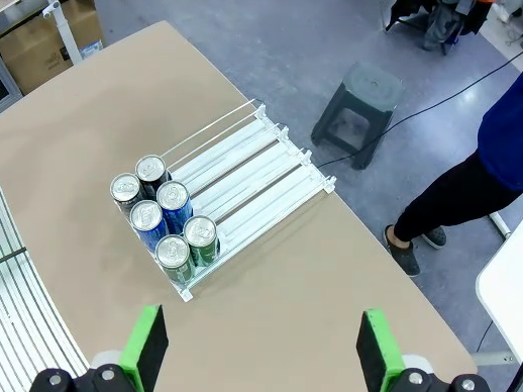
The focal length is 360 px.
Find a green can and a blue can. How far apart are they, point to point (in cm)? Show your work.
Green can: at (199, 231), depth ≈ 54.8 cm
Blue can: at (147, 221), depth ≈ 54.5 cm
Difference across the image ≈ 8.2 cm
Depth difference = 54.8 - 54.5 = 0.3 cm
Distance = √(difference across the image² + depth difference²) = √(8.2² + 0.3²) = 8.2 cm
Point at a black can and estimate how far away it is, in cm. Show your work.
Pixel: (151, 173)
Edges: (140, 182), (165, 170)
Apparent size = √((165 - 140)² + (182 - 170)²) = 28 px
Actual size ≈ 4.8 cm
Distance = focal length × actual size / apparent size = 360 × 4.8 / 28 = 61.7 cm
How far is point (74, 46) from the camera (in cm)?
168.0
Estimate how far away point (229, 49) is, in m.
2.024
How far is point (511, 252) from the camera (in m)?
0.738
